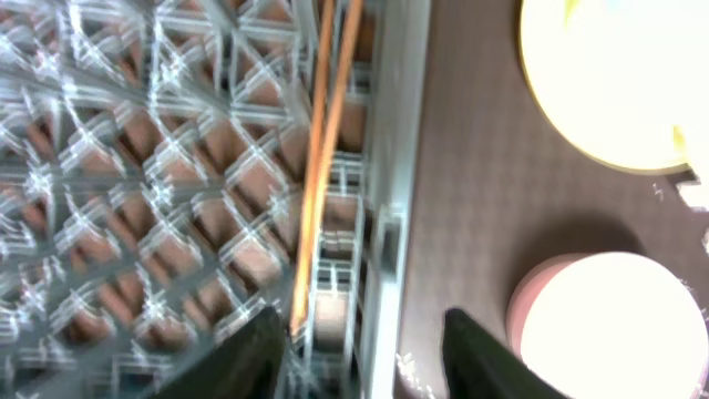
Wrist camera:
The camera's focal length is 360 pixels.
Operator: Up-down offset from the TCP line to the yellow plate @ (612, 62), per the wrist camera in inches?
Robot: Up: 2.0 in.
Operator: From the fingertips, how far forward (along the gripper axis) is the chopstick @ (321, 154) in inches?
Robot: 6.4 in.
Operator: What's the lateral misalignment of the yellow plate relative to the jaws in inches?
Robot: Right: 6.6 in.
